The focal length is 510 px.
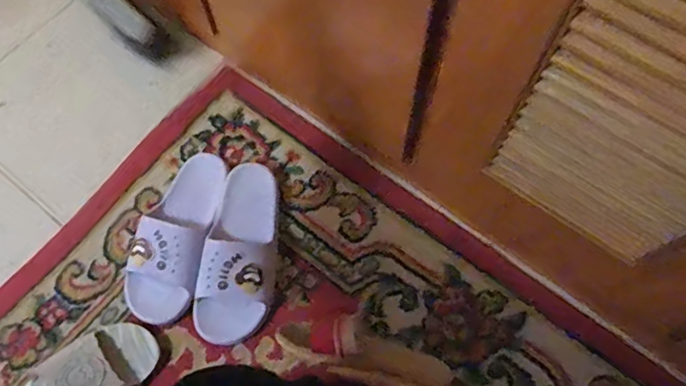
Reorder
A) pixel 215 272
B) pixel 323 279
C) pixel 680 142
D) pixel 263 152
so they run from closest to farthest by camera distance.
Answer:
pixel 680 142
pixel 215 272
pixel 323 279
pixel 263 152

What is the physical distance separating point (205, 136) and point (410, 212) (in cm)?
36.5

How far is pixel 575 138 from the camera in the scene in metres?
0.47

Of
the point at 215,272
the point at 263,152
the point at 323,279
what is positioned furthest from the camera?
the point at 263,152

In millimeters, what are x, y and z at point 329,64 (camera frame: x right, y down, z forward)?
(-25, -233, 926)

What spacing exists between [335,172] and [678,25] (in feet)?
1.83

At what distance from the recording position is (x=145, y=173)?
2.732ft

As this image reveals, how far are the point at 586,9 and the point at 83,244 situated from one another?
2.460ft

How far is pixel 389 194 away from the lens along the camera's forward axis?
2.633 ft

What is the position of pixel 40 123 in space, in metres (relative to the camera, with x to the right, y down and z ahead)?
(-0.519, -0.119, 0.872)

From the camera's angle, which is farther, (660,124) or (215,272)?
(215,272)

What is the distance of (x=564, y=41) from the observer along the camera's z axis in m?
0.39

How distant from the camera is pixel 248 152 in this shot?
2.791 feet

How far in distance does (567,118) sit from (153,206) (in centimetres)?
62.4

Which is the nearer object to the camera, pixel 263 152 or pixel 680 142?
pixel 680 142

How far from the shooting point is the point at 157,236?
72.1 centimetres

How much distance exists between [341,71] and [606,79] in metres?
0.58

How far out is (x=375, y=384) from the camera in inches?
24.44

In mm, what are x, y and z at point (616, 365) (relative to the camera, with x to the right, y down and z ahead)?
(386, 243, 719)

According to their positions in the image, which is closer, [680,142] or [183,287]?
[680,142]

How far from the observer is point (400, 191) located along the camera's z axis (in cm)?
79.9

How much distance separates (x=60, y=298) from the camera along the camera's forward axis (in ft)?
2.51

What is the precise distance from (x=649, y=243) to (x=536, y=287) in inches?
9.92
